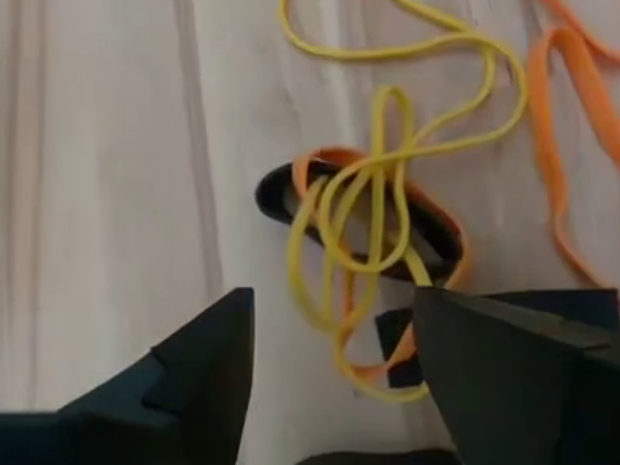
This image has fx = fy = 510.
Taking 90 mm as the threshold, is the surface at (237, 120) beyond it from the camera?
=> Yes.
Figure out whether the surface at (149, 246) or the surface at (489, 331) is nearer the camera.
=> surface at (489, 331)
Depth to the surface at (38, 96), please. [mm] Number only.
=> 188
Distance of the surface at (440, 454) from camera < 70 mm?
=> No.
At what distance from the camera does the surface at (371, 199) appear (mm)? Number only.
=> 132
What's the distance between the surface at (149, 246) and the surface at (371, 199) (mm)? Number only.
=> 79
depth of the surface at (209, 180)
[mm] Number only.
=> 165
